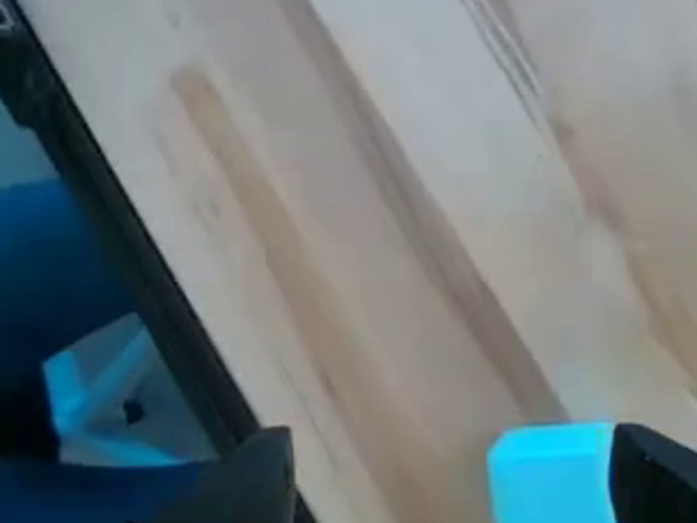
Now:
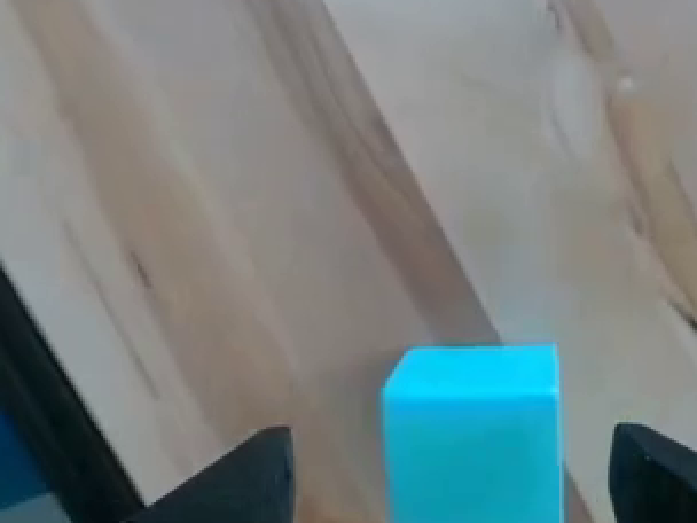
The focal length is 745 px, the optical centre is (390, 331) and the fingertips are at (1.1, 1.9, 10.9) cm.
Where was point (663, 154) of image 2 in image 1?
[671, 291]
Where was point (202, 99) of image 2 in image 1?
[367, 274]
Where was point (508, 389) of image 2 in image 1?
[575, 449]
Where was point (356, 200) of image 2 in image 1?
[469, 332]
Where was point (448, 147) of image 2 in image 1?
[528, 294]
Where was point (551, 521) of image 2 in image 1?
out of view
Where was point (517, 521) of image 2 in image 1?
out of view
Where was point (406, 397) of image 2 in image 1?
[504, 459]
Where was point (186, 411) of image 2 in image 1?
[362, 481]
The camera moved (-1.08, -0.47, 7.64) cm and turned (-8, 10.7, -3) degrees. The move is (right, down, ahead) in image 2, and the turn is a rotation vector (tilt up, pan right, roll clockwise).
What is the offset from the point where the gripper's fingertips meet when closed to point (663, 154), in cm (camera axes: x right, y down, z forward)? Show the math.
Same point in image 1: (671, 291)
Lens distortion: small
Without the rotation = (671, 291) rotated by (8, -10.7, 3) degrees = (528, 201)
Parallax in x = 528 - 663 = -135 px
Pixels from centre = 528 - 390 = 138 px
Depth = (focal length × move right - pixels from centre × move ahead) / parallax = (745 × (-1.08) - 138 × 7.64) / (-135) = (-804.6 - 1054.32) / (-135) = -1858.92 / (-135) = 13.8 cm
Right of the camera = (x - centre x) × depth / focal length = (663 - 390) × 13.8 / 745 = 5.1 cm
Down from the camera = (y - centre y) × depth / focal length = (154 - 331) × 13.8 / 745 = -3.3 cm
Offset = (right, down, depth) - fingertips = (5.1, -3.3, 13.8) - (1.1, 1.9, 10.9) = (4.0, -5.2, 2.9) cm
Is that point where the fingertips would close? no
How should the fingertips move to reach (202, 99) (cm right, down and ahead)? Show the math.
Same point in image 1: (367, 274)
Lens distortion: small
Without the rotation = (367, 274) rotated by (8, -10.7, 3) degrees = (229, 160)
Parallax in y = 160 - 99 = 61 px
Pixels from centre = 160 - 331 = -171 px
Depth = (focal length × move down - pixels from centre × move ahead) / parallax = (745 × (-0.47) - (-171) × 7.64) / 61 = (-350.15 - (-1306.44)) / 61 = 956.29 / 61 = 15.7 cm
Right of the camera = (x - centre x) × depth / focal length = (202 - 390) × 15.7 / 745 = -4.0 cm
Down from the camera = (y - centre y) × depth / focal length = (99 - 331) × 15.7 / 745 = -4.9 cm
Offset = (right, down, depth) - fingertips = (-4.0, -4.9, 15.7) - (1.1, 1.9, 10.9) = (-5.1, -6.8, 4.8) cm
Is that point where the fingertips would close? no
